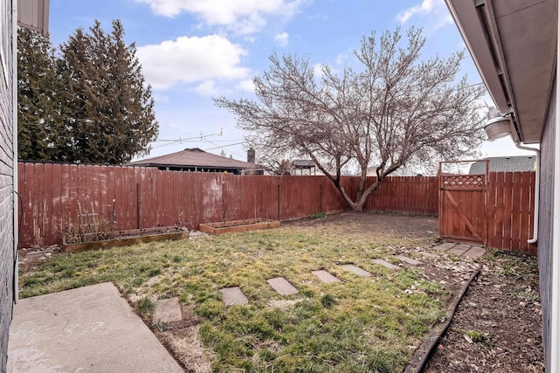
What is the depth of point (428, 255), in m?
4.738
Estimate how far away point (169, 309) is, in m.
2.525
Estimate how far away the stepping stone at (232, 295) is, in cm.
283.8
